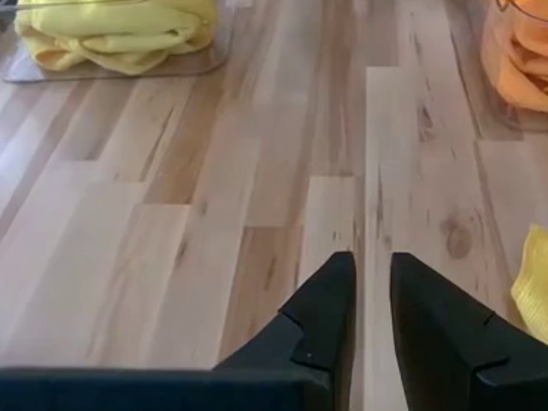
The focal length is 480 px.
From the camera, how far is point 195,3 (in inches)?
17.59

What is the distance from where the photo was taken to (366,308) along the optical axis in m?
0.303

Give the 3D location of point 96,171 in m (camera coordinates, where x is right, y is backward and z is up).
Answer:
(-0.144, -0.412, 0.028)

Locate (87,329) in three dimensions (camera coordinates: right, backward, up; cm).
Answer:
(-11.8, -32.2, -7.9)

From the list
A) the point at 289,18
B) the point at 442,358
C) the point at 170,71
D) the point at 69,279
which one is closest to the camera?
the point at 442,358

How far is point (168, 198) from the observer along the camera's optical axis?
1.257 feet

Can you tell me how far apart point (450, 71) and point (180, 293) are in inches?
12.51

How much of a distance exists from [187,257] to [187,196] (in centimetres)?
5.6

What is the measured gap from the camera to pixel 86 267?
353mm

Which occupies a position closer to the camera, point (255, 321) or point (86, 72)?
point (255, 321)

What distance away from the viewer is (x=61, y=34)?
45.3 centimetres

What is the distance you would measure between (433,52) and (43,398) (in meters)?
0.491

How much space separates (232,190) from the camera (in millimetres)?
381

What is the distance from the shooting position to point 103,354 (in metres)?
0.311

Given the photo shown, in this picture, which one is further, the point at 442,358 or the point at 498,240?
the point at 498,240

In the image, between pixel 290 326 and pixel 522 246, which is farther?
pixel 522 246

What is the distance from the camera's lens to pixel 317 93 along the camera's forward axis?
442 millimetres

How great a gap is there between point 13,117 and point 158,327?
27.7 centimetres

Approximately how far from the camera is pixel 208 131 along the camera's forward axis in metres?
0.426

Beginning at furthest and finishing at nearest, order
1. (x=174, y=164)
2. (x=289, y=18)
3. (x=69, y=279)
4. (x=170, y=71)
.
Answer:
(x=289, y=18) → (x=170, y=71) → (x=174, y=164) → (x=69, y=279)

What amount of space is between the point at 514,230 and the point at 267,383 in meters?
0.333

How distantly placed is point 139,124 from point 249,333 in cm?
23.2

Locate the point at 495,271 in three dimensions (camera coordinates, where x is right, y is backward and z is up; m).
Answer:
(0.148, -0.305, -0.045)
